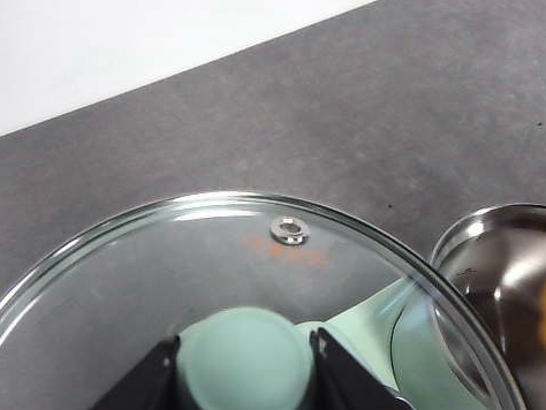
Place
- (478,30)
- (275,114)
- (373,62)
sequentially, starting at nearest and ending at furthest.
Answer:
(275,114) → (373,62) → (478,30)

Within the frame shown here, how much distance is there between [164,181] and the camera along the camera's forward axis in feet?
1.75

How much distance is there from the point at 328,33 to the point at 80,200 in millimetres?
394

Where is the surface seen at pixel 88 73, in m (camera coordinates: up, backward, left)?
(0.142, -0.561, 0.199)

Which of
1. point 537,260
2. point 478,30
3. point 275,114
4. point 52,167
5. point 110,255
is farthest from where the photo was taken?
point 478,30

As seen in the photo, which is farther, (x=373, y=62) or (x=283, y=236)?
(x=373, y=62)

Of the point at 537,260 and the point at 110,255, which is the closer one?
the point at 110,255

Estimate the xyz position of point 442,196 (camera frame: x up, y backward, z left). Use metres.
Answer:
(0.008, -0.539, -0.171)

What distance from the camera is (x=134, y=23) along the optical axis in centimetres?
54.8

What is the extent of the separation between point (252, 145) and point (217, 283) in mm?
415

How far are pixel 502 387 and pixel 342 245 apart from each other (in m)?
0.06

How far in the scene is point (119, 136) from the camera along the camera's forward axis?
56.9 centimetres

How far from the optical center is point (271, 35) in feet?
2.24

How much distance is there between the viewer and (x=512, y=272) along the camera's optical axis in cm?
35.2

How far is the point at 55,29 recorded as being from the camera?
503 millimetres

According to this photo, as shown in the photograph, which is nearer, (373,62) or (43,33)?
(43,33)

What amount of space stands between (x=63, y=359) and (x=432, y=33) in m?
0.68

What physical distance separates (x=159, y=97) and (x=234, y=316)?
1.767 ft

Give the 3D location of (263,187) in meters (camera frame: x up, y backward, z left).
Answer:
(0.018, -0.534, 0.010)

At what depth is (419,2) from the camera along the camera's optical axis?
0.76 m

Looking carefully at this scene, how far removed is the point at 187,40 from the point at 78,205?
0.23 metres

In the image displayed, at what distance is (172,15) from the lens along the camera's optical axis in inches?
22.42

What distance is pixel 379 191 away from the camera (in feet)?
1.77
